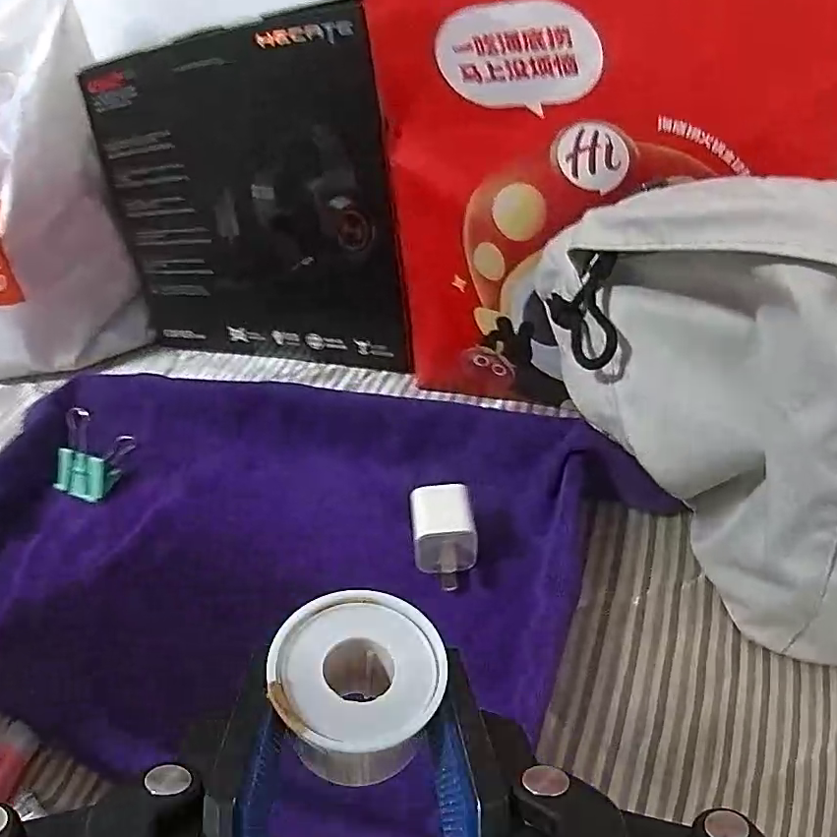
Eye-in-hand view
A hand reaching in from which edge of the photo is less likely to knock the purple towel at pixel (117, 621), right or left?
Right.
Hooking the purple towel at pixel (117, 621) and towing it rightward across the picture would take it which way, toward the centre or away from the centre?
Toward the centre.
